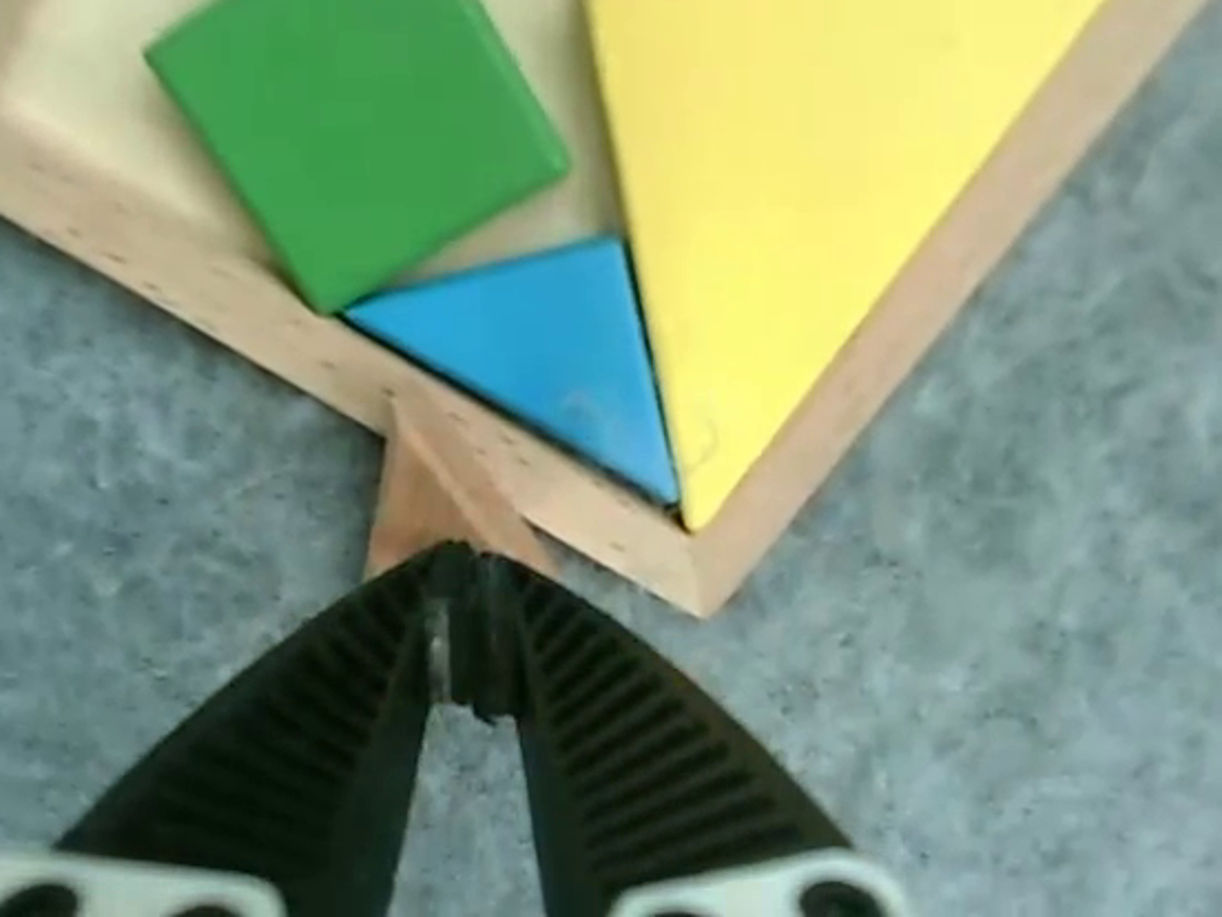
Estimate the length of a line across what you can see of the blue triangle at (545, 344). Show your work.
Physical size ~ 2.4 cm
Opposite edges: (508, 411), (607, 238)
Apparent size = sqrt((607 - 508)**2 + (411 - 238)**2) = 199 px
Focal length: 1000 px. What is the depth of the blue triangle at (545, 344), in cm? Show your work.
Depth = focal length * physical size / apparent size = 1000 * 2.4 / 199 = 12.1 cm
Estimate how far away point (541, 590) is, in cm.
11.3
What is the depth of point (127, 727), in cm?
14.7
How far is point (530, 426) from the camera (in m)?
0.125
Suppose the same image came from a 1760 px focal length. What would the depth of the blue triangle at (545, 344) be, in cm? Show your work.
Depth = focal length * physical size / apparent size = 1760 * 2.4 / 199 = 21.2 cm
